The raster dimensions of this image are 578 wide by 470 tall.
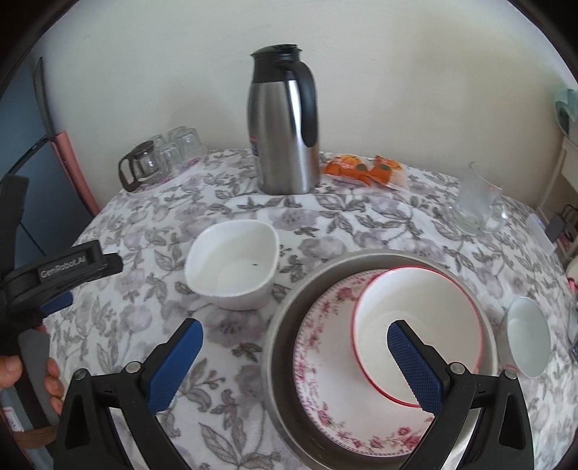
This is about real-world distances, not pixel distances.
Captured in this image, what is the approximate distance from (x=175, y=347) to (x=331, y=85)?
562 mm

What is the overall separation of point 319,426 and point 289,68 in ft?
1.267

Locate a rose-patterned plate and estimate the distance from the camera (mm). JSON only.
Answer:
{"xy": [325, 362], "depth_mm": 187}

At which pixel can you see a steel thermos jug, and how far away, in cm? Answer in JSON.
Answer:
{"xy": [285, 123], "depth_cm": 30.1}

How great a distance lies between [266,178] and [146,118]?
61.7cm

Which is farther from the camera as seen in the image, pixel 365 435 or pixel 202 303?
pixel 202 303

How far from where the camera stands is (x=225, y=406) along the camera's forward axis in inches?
7.36

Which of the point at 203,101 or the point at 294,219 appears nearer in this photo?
the point at 294,219

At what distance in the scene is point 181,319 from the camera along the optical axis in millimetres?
257

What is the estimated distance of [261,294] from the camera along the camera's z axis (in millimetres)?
230

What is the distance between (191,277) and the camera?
0.229m

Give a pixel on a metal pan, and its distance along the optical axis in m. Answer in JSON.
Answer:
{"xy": [289, 307], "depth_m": 0.196}

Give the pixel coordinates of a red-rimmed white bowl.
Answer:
(419,311)

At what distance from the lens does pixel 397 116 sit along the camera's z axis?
1.357 feet

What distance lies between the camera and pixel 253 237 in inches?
11.22

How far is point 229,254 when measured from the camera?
11.96 inches

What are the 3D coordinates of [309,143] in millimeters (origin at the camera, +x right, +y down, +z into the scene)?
(23, -158, 286)

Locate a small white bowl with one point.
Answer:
[527, 334]

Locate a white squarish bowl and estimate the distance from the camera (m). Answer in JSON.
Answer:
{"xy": [233, 268], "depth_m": 0.305}

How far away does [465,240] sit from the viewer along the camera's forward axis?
0.297 metres

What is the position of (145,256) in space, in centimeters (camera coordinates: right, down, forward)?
(-26.1, 0.3, 33.0)

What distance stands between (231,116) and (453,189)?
60.7 cm

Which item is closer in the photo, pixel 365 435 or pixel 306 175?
pixel 365 435
